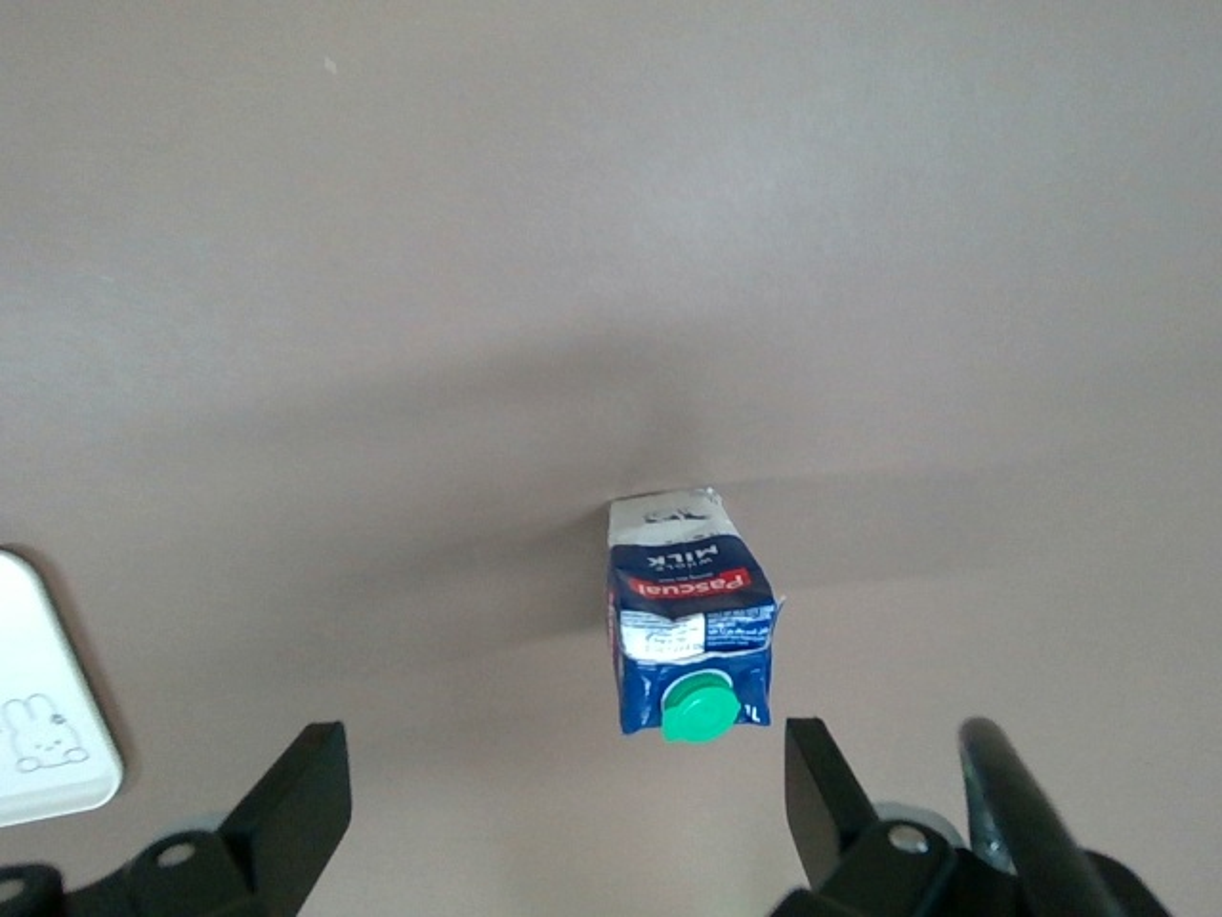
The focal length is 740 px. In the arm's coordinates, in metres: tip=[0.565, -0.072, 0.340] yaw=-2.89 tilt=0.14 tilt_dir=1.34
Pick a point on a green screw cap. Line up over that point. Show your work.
Green screw cap: at (701, 705)
Going straight down, the gripper lands at: (627, 428)
Offset right in the image ~ 0.039 m
Offset up in the image ~ -0.081 m
Image right, in the arm's axes = (cos(yaw), sin(yaw)) = (cos(-2.89), sin(-2.89)) = (-0.969, -0.249)
Image up, in the arm's axes = (-sin(yaw), cos(yaw)) = (0.249, -0.969)
Move = offset right * image right + offset up * image up = 0.039 * (-0.969, -0.249) + (-0.081) * (0.249, -0.969) = (-0.058, 0.069) m
Target = tip + move = (0.565, -0.072) + (-0.058, 0.069) = (0.507, -0.003) m
Length of the move = sqrt((-0.058)**2 + 0.069**2) = 0.090 m
Lined up before the move (within 0.02 m)? 0.090 >= 0.02, so no
